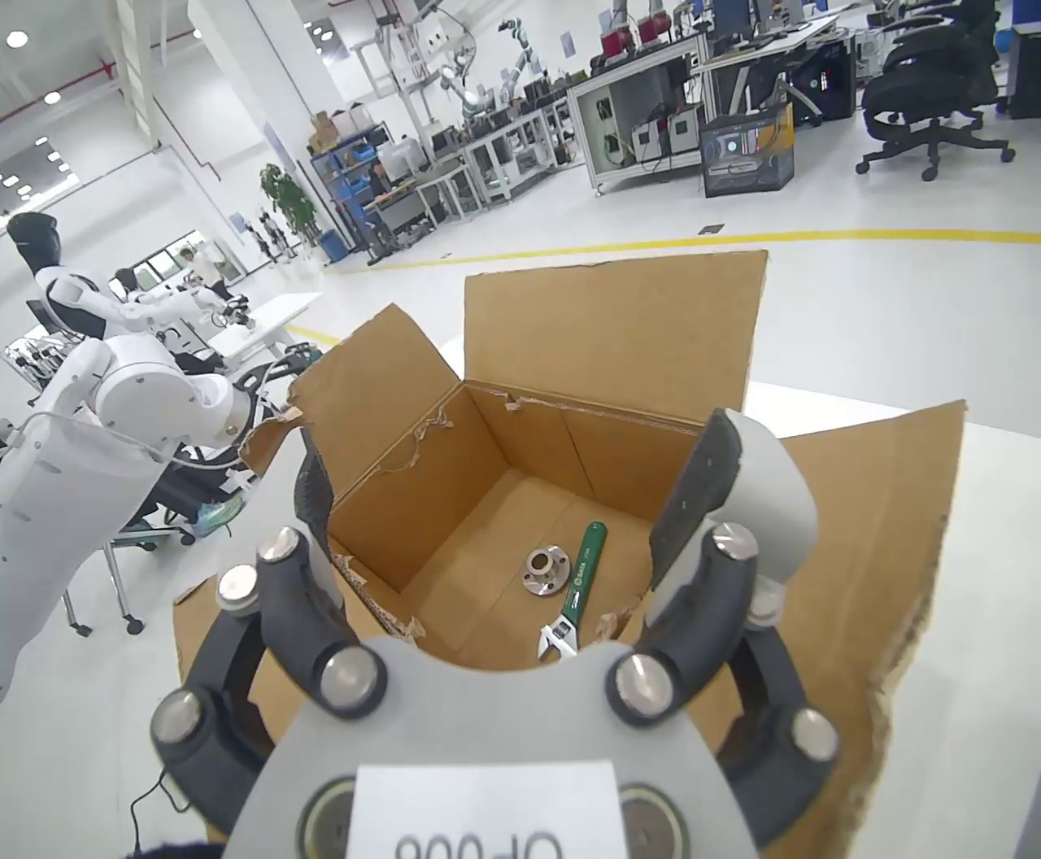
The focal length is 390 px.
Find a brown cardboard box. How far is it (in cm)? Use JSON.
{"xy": [598, 374], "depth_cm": 33.2}
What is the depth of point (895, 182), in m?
1.785
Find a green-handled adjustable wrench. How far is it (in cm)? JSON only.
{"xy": [562, 634], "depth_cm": 36.1}
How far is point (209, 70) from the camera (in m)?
5.440
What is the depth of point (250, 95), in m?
5.200
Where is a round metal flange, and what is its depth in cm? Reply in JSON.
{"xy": [547, 568], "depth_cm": 40.5}
